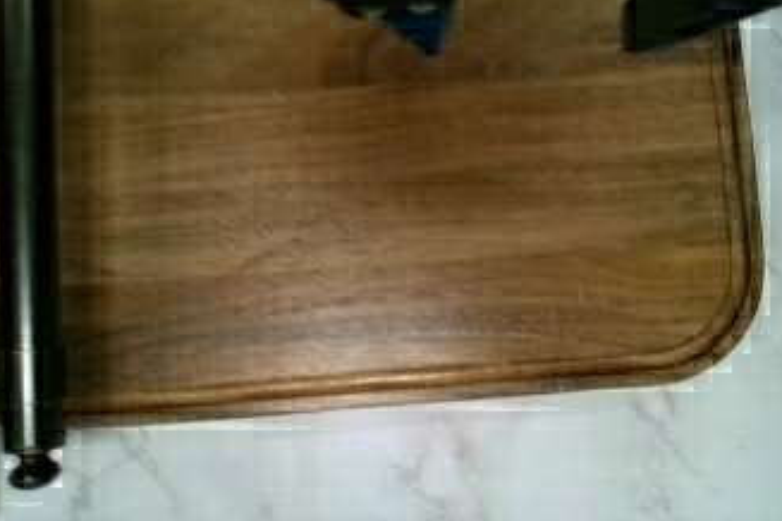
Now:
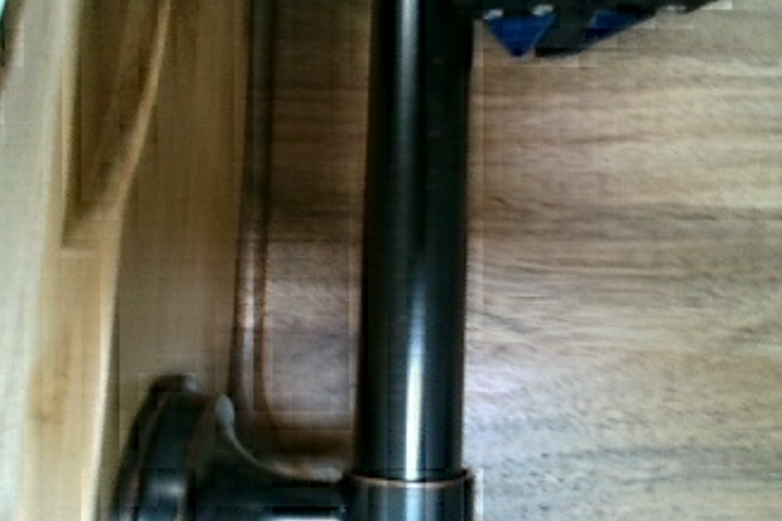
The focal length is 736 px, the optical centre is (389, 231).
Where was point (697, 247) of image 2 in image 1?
[220, 211]
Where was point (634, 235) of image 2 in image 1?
[181, 207]
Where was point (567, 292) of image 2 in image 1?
[141, 247]
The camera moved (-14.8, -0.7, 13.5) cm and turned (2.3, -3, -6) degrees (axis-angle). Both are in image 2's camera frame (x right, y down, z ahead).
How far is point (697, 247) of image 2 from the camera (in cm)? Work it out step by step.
Match in image 1: (220, 211)
Lens distortion: small
Without the rotation = (220, 211) rotated by (-2.3, 3, 6) degrees = (262, 225)
Parallax in x = 262 - 697 = -435 px
Pixels from centre = 262 - 389 = -127 px
Depth = (focal length × move right - pixels from centre × move ahead) / parallax = (736 × (-14.8) - (-127) × 13.5) / (-435) = (-10892.8 - (-1714.5)) / (-435) = -9178.3 / (-435) = 21.1 cm
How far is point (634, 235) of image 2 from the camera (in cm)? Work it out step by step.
Match in image 1: (181, 207)
Lens distortion: small
Without the rotation = (181, 207) rotated by (-2.3, 3, 6) degrees = (224, 217)
Parallax in x = 224 - 634 = -410 px
Pixels from centre = 224 - 389 = -165 px
Depth = (focal length × move right - pixels from centre × move ahead) / parallax = (736 × (-14.8) - (-165) × 13.5) / (-410) = (-10892.8 - (-2227.5)) / (-410) = -8665.3 / (-410) = 21.1 cm
